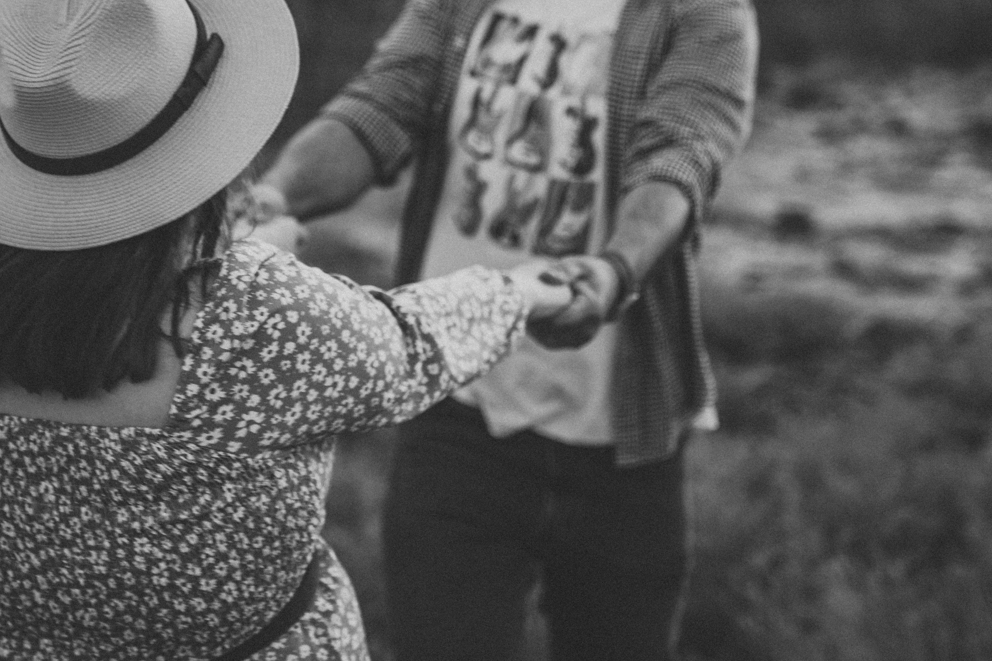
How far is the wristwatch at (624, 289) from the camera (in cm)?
232.0
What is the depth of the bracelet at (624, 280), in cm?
232.0
